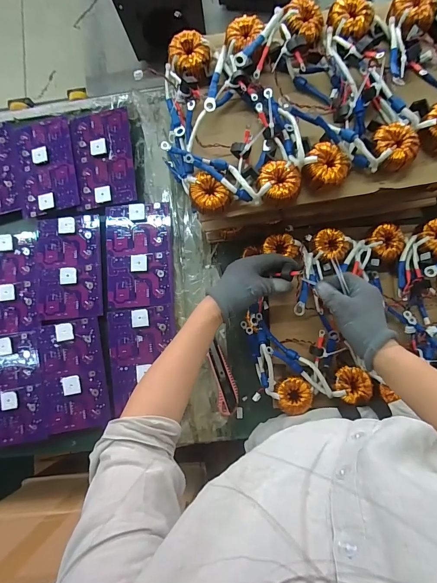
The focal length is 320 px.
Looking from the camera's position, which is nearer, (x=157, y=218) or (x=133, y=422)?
(x=133, y=422)

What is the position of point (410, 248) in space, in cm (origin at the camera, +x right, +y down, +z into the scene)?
(30.9, -6.9, 50.7)

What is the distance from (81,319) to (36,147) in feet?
1.207

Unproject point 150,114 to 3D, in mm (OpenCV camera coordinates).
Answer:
(-139, -364, 648)

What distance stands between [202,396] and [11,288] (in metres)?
0.424

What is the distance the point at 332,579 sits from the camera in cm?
20.3

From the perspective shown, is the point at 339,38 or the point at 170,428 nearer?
the point at 170,428

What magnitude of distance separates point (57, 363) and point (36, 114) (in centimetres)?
52.9

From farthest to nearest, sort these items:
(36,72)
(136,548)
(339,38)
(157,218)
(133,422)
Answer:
(36,72) → (157,218) → (339,38) → (133,422) → (136,548)

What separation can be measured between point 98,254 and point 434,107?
0.591 metres

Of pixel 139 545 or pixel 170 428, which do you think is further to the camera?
pixel 170 428

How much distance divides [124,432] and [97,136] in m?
0.556

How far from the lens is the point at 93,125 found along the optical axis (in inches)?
25.15

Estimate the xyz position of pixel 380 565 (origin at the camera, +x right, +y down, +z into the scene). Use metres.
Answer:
(0.103, 0.174, 0.200)

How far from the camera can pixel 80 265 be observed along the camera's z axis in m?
0.611

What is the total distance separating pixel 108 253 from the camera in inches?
23.90

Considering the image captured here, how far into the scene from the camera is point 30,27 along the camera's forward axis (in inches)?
30.94

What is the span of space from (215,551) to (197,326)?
0.250 metres

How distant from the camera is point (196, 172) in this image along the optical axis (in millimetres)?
469

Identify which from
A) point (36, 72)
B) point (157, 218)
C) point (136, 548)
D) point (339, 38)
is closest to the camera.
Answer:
point (136, 548)

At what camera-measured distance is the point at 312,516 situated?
0.252m

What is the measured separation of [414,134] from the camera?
1.409 ft

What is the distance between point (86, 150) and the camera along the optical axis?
0.635m
